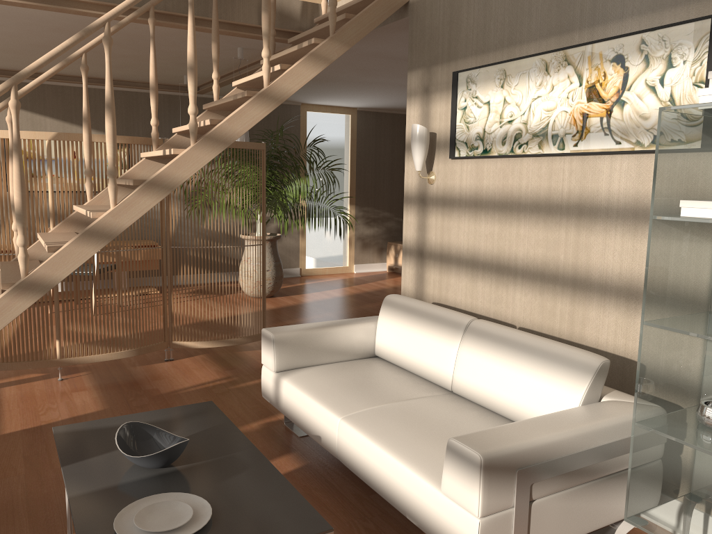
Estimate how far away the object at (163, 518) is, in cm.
193.6
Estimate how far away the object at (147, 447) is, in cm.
232.0
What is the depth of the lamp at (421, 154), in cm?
370.6
